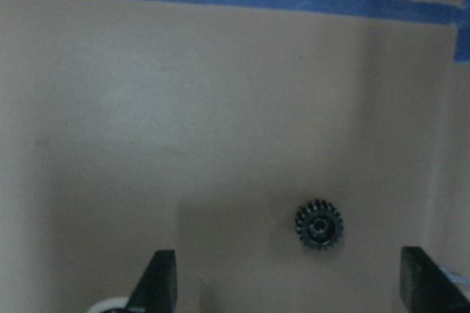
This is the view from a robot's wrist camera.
The horizontal and vertical correction to target the gear is 1.7 cm to the right and 0.9 cm up.
The forward offset of the gear from the gripper's fingertips along the tool axis is 1.5 cm.
